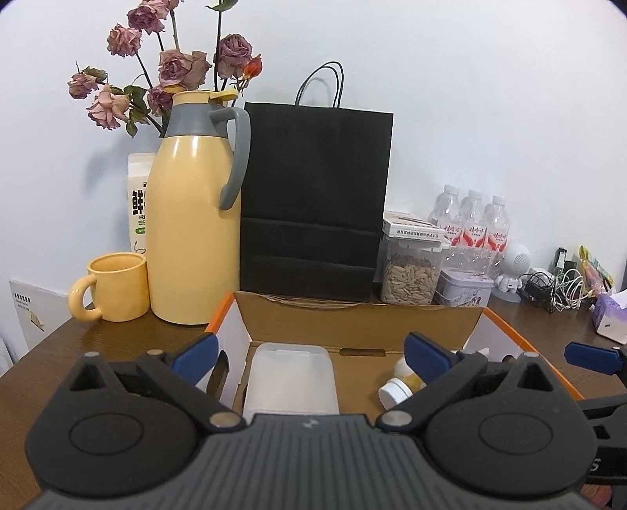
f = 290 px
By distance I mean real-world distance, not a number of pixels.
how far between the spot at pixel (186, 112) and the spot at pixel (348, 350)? ~37 cm
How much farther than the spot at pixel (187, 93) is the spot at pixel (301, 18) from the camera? ~15 cm
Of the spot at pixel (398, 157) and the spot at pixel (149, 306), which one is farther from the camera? the spot at pixel (398, 157)
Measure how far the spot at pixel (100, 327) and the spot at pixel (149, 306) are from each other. ~8 cm
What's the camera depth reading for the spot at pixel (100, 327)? ~32 cm
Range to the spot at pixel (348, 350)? ~35 cm
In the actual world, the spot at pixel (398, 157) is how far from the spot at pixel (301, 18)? ~37 cm
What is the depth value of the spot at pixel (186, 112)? ~32 cm
